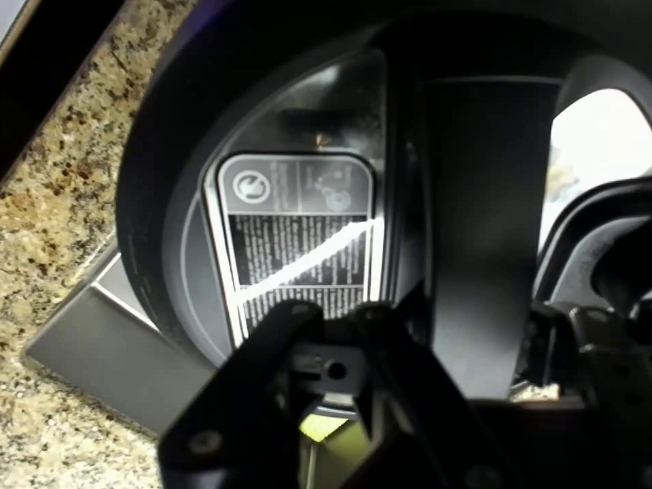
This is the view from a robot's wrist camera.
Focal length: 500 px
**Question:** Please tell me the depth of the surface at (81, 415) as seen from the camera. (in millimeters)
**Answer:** 553

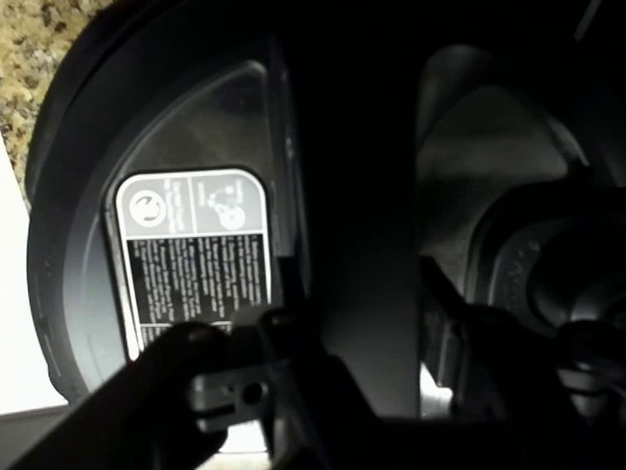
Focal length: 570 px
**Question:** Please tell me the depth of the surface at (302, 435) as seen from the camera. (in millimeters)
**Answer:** 88

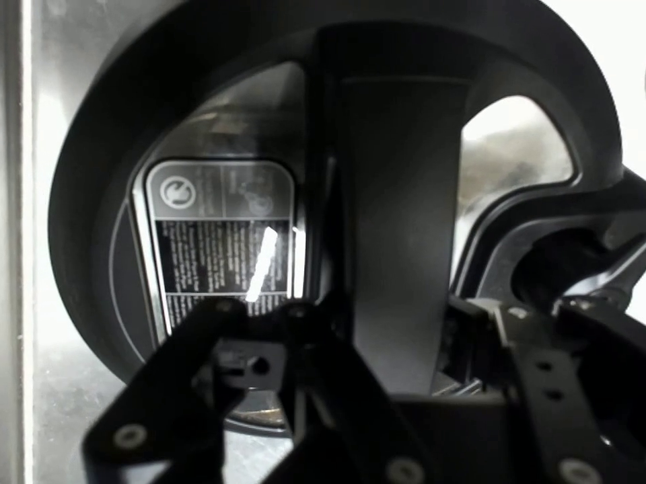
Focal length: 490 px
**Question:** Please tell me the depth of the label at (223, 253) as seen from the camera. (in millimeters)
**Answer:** 162

